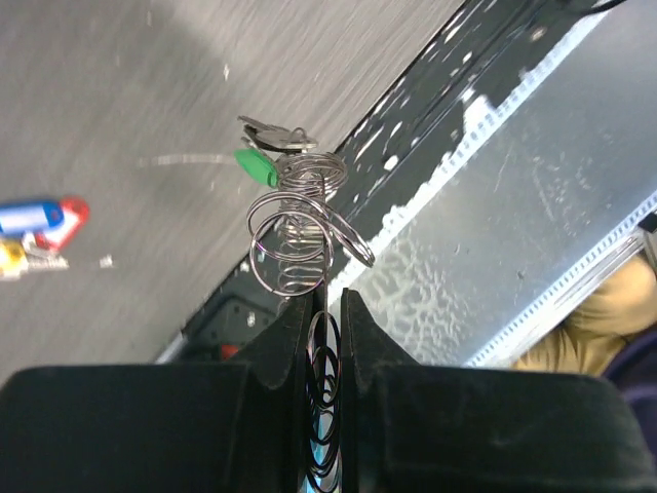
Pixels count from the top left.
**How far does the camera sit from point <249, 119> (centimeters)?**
Somewhere near 31.7 cm.

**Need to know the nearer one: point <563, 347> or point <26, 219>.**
Point <26, 219> is the nearer one.

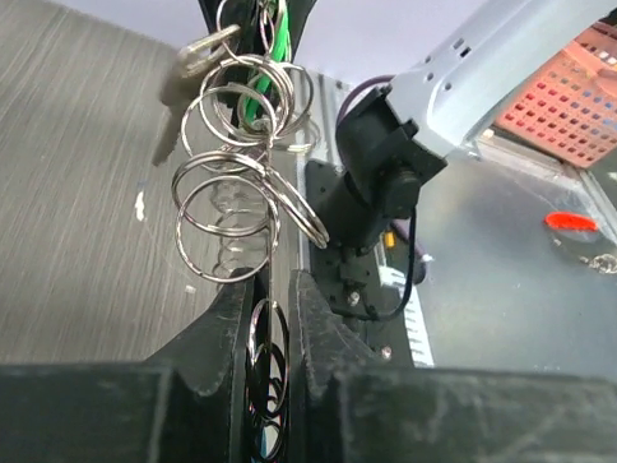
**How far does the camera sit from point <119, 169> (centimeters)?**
Somewhere near 44.5 cm.

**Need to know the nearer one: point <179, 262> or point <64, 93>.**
Point <179, 262> is the nearer one.

